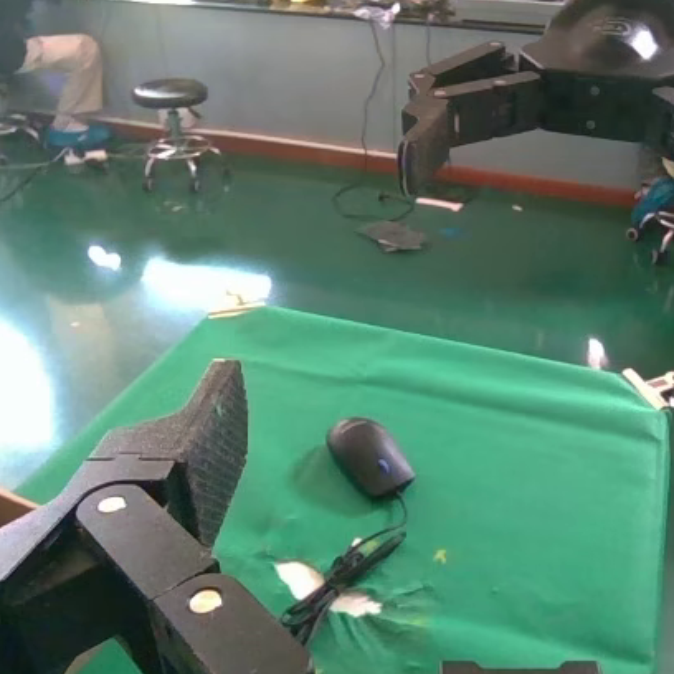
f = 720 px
[INFO] longest side of the mouse: 9 centimeters
[INFO] the mouse camera distance: 68 centimeters
[INFO] the mouse physical width: 6 centimeters
